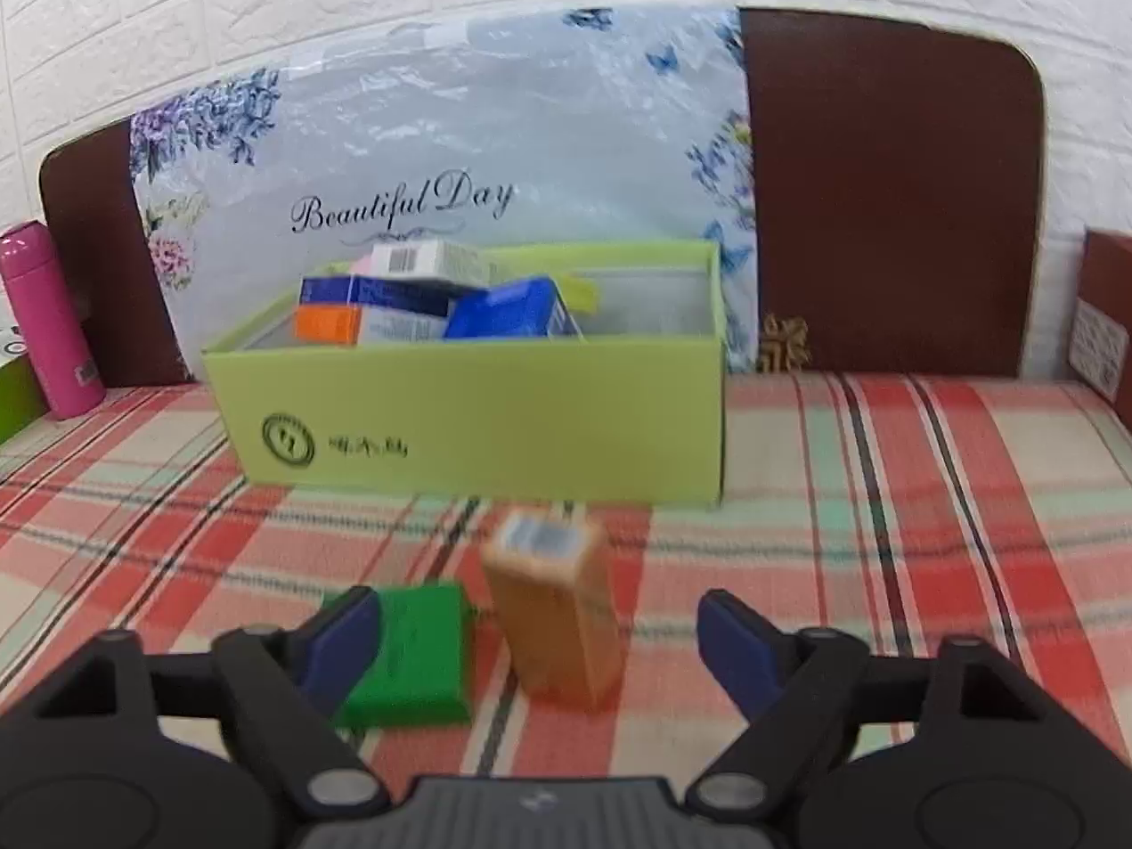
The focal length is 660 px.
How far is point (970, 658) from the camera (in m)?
0.07
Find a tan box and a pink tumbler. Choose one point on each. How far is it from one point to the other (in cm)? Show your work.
Tan box: pixel (546, 568), depth ≈ 17.8 cm
Pink tumbler: pixel (27, 259), depth ≈ 45.3 cm
Offset in the image plane ≈ 50.4 cm
Depth offset = 45.3 − 17.8 = 27.5 cm
Total distance = √(offset in the image plane² + depth offset²) = √(50.4² + 27.5²) = 57.4 cm
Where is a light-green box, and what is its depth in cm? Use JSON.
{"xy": [590, 420], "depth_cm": 29.5}
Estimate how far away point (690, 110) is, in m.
0.36
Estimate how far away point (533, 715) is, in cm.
22.2
